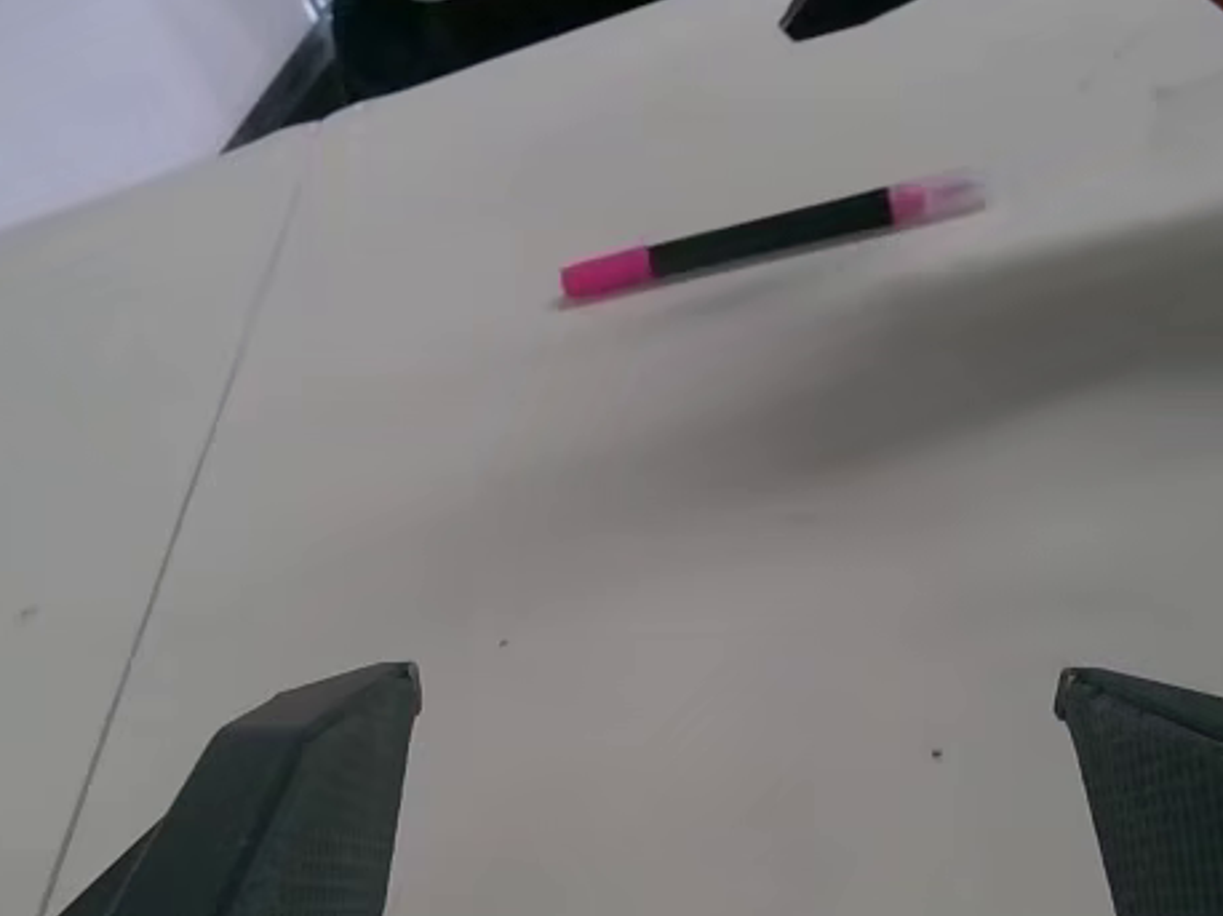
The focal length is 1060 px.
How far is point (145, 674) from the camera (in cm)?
31.3
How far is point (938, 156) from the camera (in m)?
0.367
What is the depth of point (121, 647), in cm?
32.5
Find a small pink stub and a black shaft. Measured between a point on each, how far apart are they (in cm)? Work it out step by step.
Small pink stub: at (954, 193), depth ≈ 34.8 cm
Black shaft: at (866, 212), depth ≈ 34.5 cm
Difference across the image ≈ 3.1 cm
Depth difference = 34.8 - 34.5 = 0.3 cm
Distance = sqrt(difference across the image^2 + depth difference^2) = sqrt(3.1^2 + 0.3^2) = 3.1 cm
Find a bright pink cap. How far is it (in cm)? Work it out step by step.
Pixel: (610, 273)
Edges: (562, 285), (647, 264)
Size in pixels = sqrt((647 - 562)^2 + (285 - 264)^2) = 88 px
True size ≈ 3.2 cm
Distance from the camera = focal length * true size / size in pixels = 1060 * 3.2 / 88 = 38.5 cm
